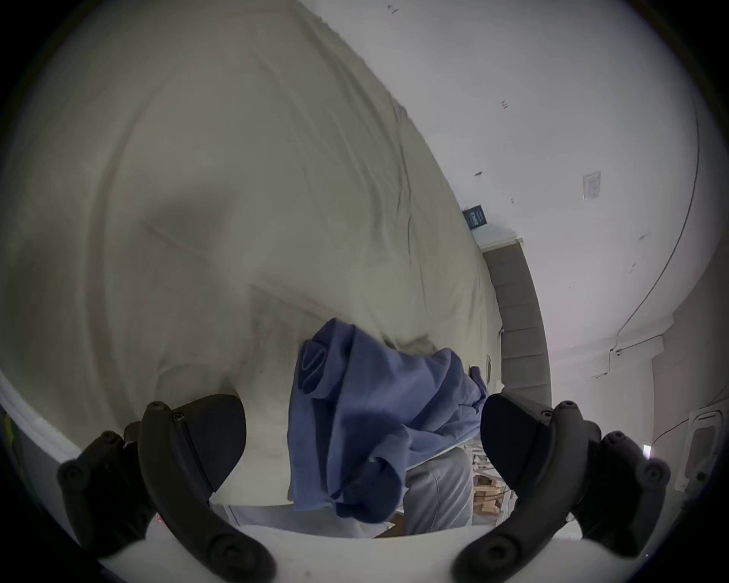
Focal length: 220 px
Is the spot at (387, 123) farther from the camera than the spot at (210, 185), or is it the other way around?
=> the spot at (387, 123)
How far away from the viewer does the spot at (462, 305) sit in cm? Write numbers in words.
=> forty-seven centimetres
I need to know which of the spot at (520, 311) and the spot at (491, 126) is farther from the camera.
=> the spot at (520, 311)
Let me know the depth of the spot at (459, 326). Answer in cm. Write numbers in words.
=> forty-two centimetres
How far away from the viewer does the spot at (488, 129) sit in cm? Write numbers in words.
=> seventy-five centimetres
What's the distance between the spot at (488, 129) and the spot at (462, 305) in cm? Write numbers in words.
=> ninety-seven centimetres
